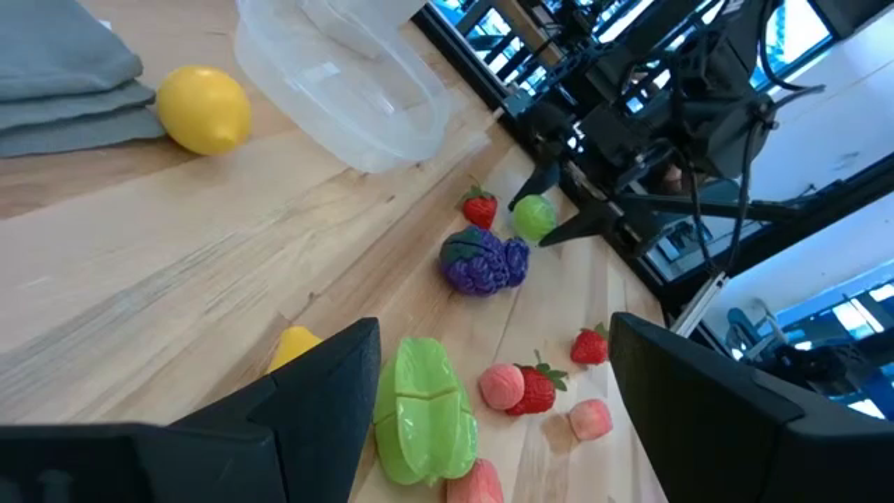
### From the camera's view, does the yellow toy lemon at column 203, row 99 add to the count of things on the gripper's left side?
Yes.

### With the camera's leftward direction counted as positive, is the sideways correction the gripper needs to line up with the yellow toy lemon negative or positive?
Positive.

